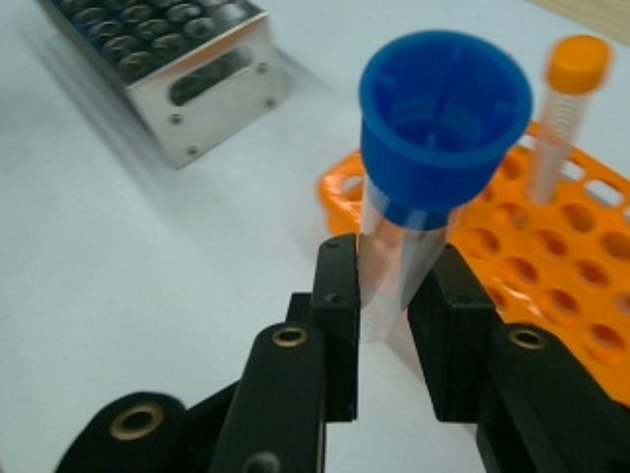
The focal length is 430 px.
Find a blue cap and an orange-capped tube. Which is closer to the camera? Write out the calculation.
Blue cap: pixel (445, 95), depth ~ 5.2 cm
Orange-capped tube: pixel (579, 58), depth ~ 15.0 cm
Comparison: 5.2 < 15.0
Closer to the camera: blue cap
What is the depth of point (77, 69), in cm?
38.0
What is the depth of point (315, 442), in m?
0.049
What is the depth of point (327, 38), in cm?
37.4
